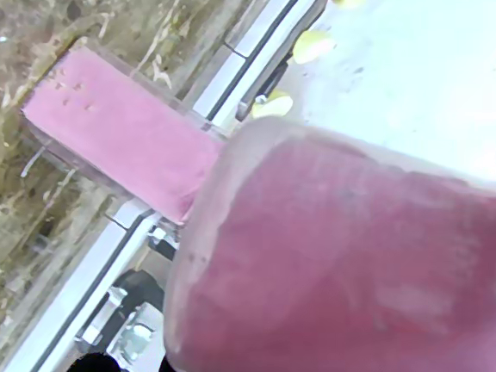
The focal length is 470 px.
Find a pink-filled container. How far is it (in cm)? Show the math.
Pixel: (121, 129)
Opposite edges: (94, 178), (152, 84)
Span in the image = sqrt((152 - 94)**2 + (178 - 84)**2) = 110 px
Physical span ~ 6.0 cm
Distance from the camera = focal length * physical span / span in the image = 470 * 6.0 / 110 = 25.6 cm
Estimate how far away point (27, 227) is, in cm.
33.5
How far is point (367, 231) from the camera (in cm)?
8.1
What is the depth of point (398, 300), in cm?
7.9
